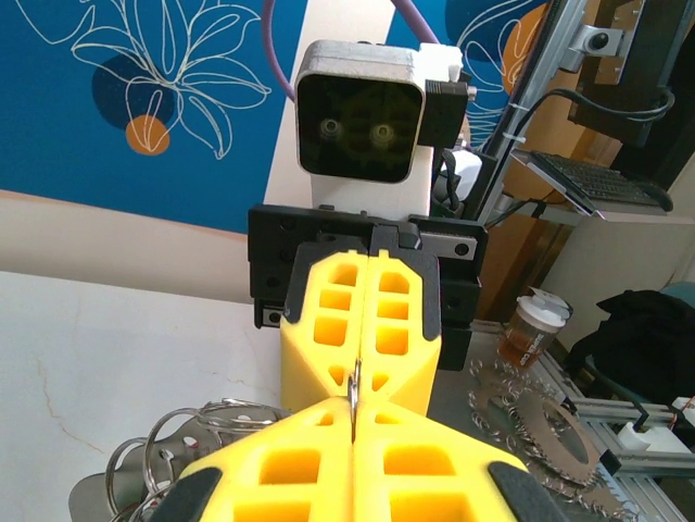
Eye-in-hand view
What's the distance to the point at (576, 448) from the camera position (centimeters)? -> 69
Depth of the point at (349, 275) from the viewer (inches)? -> 6
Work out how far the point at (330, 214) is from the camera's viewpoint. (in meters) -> 0.17
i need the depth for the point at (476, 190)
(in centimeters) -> 53
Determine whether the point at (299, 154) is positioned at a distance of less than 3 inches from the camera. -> nope
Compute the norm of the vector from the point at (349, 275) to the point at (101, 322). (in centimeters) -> 62
